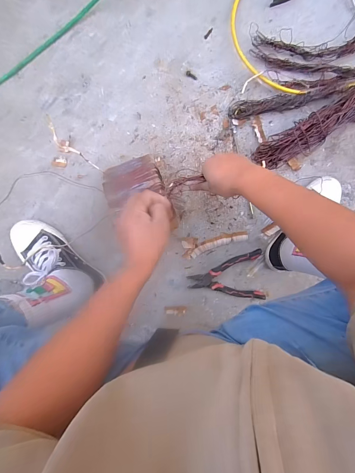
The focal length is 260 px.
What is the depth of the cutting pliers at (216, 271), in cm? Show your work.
Opposite edges: (187, 277), (266, 297)
Actual size parallel to the image plane ~ 19.6 cm
Size in pixels = sqrt((266 - 187)**2 + (297 - 277)**2) = 81 px
Depth = focal length * actual size / size in pixels = 260 * 19.6 / 81 = 62.9 cm
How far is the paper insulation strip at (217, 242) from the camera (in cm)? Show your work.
Opposite edges: (182, 246), (248, 237)
Actual size parallel to the image plane ~ 16.2 cm
Size in pixels = sqrt((248 - 182)**2 + (246 - 237)**2) = 67 px
Depth = focal length * actual size / size in pixels = 260 * 16.2 / 67 = 62.9 cm
